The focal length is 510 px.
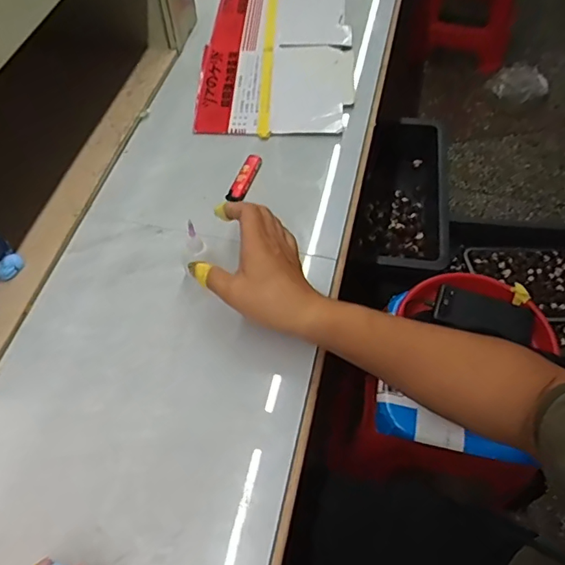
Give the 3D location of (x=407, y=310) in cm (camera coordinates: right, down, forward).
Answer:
(20.2, 4.4, 82.7)

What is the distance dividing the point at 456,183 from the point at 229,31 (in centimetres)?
98.5

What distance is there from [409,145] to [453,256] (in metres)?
0.37

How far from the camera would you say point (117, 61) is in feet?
2.38

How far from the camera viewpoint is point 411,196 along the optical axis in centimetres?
115.2

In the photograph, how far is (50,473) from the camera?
46.7cm

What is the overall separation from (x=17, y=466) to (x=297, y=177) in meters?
0.43

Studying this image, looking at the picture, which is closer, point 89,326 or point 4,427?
point 4,427

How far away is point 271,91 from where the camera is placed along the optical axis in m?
0.74

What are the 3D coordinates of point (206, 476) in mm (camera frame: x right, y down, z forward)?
(-69, 176, 465)

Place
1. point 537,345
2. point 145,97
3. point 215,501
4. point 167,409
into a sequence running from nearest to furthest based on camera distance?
1. point 215,501
2. point 167,409
3. point 145,97
4. point 537,345

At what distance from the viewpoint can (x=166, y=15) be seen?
740 mm

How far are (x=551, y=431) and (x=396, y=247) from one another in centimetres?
68.4

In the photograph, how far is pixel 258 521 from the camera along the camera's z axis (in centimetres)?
44.3

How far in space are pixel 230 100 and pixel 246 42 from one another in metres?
0.13

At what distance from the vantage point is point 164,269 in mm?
575

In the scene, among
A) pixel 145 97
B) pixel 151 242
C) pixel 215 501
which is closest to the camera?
pixel 215 501

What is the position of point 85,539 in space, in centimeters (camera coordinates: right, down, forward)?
(-16.7, 21.8, 43.5)

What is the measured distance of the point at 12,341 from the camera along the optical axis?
53.5 centimetres

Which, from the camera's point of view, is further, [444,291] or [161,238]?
[444,291]

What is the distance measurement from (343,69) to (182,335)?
46.6 cm

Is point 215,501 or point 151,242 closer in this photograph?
point 215,501

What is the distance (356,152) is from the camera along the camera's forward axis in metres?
0.67
